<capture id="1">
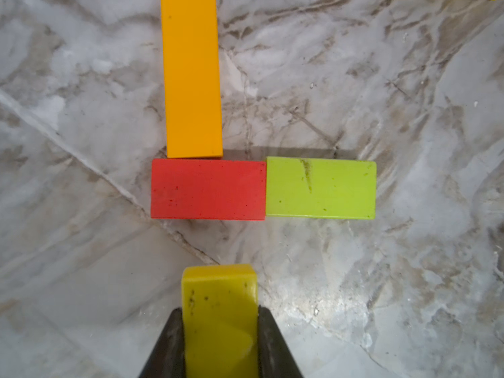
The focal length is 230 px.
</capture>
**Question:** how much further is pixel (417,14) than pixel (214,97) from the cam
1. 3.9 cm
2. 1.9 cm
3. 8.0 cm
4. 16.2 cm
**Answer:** 1

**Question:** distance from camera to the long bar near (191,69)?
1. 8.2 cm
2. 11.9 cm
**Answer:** 2

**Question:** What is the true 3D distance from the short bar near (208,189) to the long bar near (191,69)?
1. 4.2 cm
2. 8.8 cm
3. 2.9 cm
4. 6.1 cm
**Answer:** 4

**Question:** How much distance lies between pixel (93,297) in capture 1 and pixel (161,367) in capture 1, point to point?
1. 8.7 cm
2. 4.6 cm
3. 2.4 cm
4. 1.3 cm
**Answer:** 1

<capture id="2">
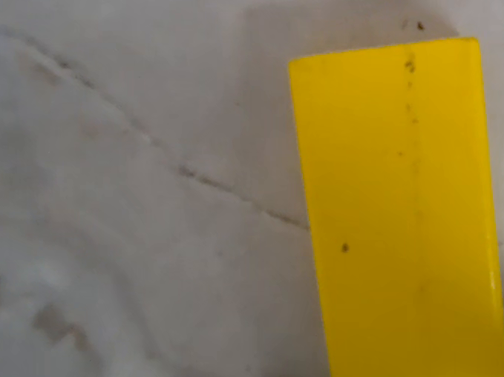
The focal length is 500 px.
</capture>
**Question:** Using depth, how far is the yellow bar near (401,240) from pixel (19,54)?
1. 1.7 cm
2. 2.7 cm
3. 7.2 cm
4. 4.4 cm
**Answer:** 3

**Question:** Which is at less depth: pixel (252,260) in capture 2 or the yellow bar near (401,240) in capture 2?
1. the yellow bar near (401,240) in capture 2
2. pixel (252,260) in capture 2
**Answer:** 1

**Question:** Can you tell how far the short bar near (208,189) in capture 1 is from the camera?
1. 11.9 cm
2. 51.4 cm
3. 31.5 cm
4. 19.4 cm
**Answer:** 1

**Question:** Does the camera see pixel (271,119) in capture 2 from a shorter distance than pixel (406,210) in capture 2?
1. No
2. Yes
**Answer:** 1

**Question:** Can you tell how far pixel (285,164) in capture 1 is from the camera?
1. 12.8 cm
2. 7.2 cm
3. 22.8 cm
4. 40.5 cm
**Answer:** 1

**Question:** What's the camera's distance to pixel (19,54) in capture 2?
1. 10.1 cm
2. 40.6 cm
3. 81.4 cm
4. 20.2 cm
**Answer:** 1

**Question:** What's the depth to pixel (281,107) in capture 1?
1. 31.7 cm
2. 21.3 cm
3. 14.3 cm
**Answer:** 3

